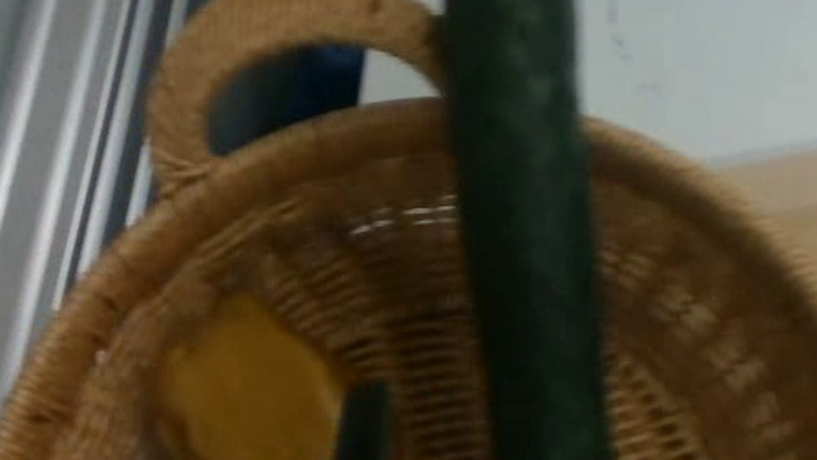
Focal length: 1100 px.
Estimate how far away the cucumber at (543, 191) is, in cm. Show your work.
True size ≈ 3.4 cm
Edges: (460, 199), (589, 187)
Size in pixels = √((589 − 460)² + (199 − 187)²) = 130 px
Depth = focal length × true size / size in pixels = 1100 × 3.4 / 130 = 28.8 cm
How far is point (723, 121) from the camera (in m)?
0.422
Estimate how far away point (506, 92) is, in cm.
28.5
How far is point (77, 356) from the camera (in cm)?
34.2
